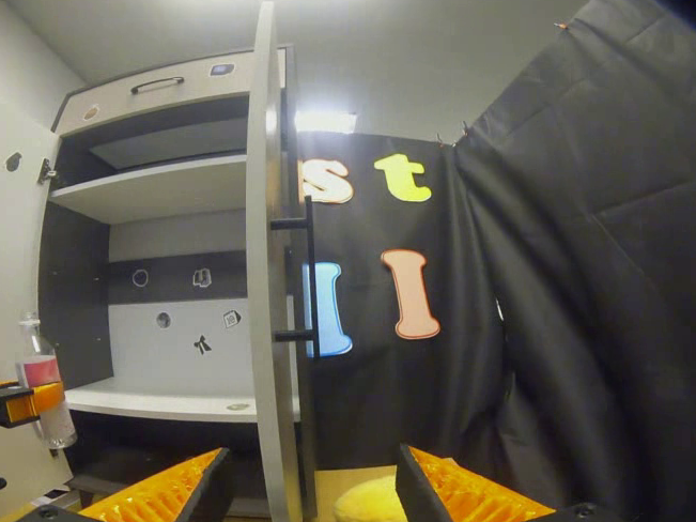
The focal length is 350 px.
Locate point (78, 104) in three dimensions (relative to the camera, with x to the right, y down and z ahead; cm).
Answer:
(-61.1, -46.4, 54.6)

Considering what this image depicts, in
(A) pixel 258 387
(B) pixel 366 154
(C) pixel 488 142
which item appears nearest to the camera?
(A) pixel 258 387

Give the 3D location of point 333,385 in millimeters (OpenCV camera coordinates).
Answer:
(-39, 403, 914)

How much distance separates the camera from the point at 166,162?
0.818m

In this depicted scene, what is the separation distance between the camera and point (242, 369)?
0.772 metres

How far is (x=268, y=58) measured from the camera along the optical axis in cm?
29.7

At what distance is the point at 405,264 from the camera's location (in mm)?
1058

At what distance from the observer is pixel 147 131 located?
64.1 cm

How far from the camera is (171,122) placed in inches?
24.87

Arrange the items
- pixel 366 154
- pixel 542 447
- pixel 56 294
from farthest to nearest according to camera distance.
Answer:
pixel 366 154, pixel 542 447, pixel 56 294

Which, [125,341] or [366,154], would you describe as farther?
[366,154]

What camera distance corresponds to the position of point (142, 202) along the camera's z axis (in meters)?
0.681

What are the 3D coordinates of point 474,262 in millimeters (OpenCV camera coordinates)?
(450, -4, 1162)

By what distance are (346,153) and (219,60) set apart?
749 millimetres

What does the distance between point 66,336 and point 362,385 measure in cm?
80.9

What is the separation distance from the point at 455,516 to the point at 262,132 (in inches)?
12.12

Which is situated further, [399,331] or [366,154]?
[366,154]

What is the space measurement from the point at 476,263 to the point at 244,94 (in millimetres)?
947

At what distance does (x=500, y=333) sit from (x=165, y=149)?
119.1cm

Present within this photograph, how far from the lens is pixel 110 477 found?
17.46 inches

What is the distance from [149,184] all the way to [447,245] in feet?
3.155

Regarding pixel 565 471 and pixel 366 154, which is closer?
pixel 565 471

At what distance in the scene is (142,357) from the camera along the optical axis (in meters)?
0.746
